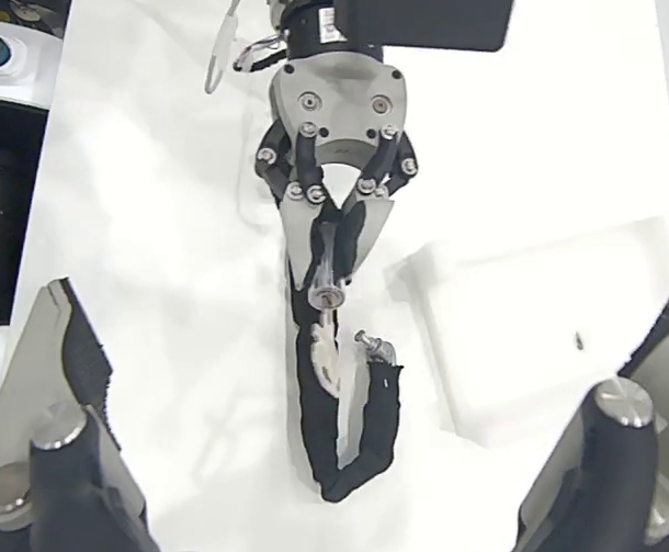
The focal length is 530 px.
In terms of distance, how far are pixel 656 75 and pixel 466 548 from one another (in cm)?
50.3

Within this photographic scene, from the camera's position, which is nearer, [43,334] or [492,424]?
[43,334]

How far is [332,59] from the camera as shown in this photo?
273mm

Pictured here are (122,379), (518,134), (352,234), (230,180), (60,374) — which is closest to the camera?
(60,374)

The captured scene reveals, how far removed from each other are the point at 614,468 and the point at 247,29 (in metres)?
0.483

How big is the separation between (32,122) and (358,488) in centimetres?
65.0

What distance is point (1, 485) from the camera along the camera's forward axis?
8.4 centimetres

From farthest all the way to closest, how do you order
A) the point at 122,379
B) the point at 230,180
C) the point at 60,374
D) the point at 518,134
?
the point at 518,134, the point at 230,180, the point at 122,379, the point at 60,374

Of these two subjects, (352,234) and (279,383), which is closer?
(352,234)

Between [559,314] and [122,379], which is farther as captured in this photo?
[559,314]

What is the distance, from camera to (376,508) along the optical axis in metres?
0.418

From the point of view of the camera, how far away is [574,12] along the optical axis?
52.9 centimetres

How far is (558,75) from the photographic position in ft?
1.687

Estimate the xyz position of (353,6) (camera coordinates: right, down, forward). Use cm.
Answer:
(0.6, -10.4, 19.6)

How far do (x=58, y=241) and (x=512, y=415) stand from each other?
38.9cm

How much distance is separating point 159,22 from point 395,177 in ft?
0.992

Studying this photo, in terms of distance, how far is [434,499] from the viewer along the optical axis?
42.6 cm

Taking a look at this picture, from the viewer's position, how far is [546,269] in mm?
466

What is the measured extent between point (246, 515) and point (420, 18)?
0.360 metres

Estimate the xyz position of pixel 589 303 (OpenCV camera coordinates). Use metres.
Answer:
(0.229, 0.025, 0.466)

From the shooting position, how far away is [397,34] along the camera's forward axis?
20.4 cm

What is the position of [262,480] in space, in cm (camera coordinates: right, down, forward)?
(-5.7, 15.4, 40.9)

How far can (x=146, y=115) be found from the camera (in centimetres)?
44.2
